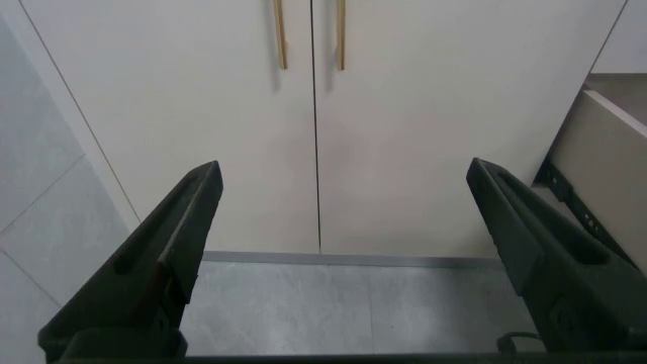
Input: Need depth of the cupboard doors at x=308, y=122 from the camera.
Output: 48.0 centimeters
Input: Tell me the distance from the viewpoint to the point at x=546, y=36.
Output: 38.6 centimeters
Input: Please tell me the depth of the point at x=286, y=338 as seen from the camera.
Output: 67.2 centimeters
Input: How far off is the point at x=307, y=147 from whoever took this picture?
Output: 50.8 centimeters
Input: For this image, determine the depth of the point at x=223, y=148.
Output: 51.4 centimeters
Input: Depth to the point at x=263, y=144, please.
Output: 50.7 centimeters
